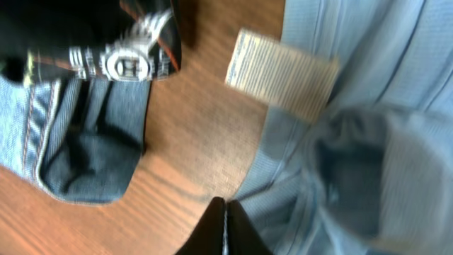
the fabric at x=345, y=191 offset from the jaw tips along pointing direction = 1.3 cm.
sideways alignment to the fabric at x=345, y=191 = Right 5.7 cm.
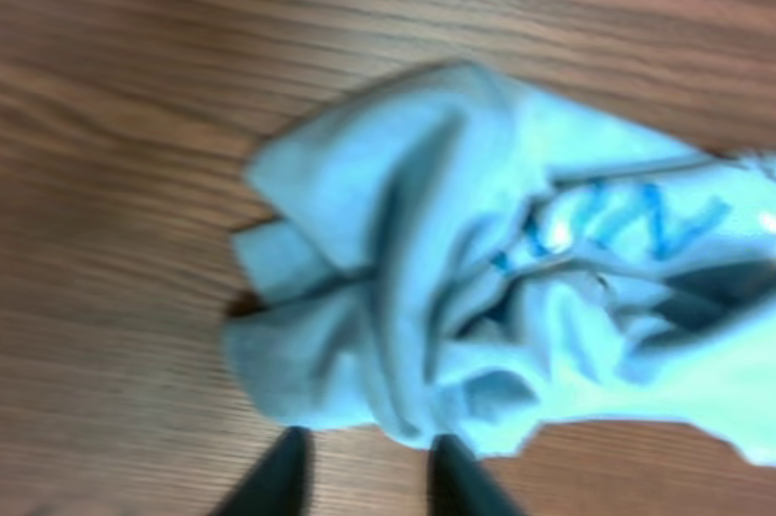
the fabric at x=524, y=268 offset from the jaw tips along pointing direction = 7.9 cm.
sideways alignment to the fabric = Right 5.0 cm.
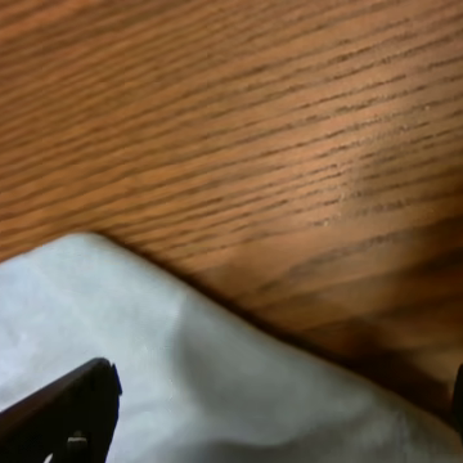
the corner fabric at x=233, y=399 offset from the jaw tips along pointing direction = 2.6 cm.
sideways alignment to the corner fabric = Left 1.7 cm.
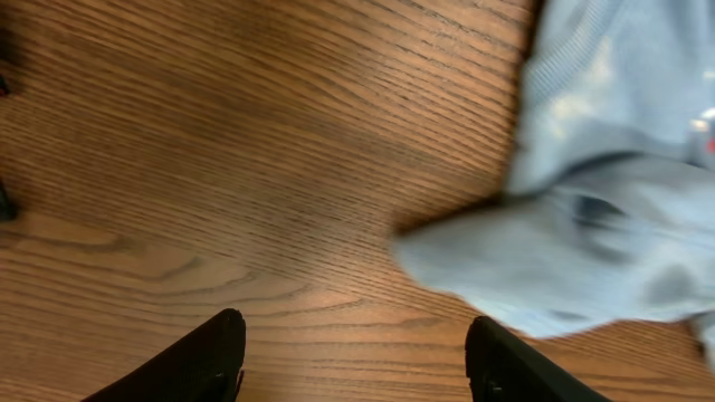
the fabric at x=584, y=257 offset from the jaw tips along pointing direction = 10.1 cm.
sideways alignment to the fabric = Right 13.0 cm.
